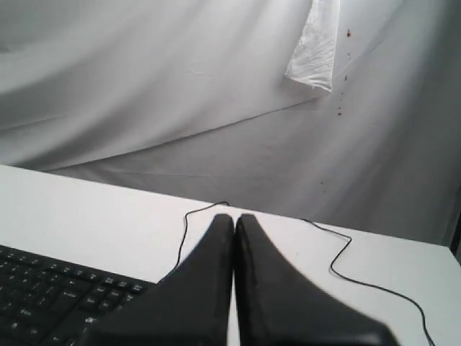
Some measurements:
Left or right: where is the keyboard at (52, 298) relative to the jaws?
Left.
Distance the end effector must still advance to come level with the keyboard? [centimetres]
Roughly 22.7 centimeters.
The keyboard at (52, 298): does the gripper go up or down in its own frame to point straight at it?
Down.
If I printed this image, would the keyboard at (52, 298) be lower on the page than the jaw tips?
Yes.
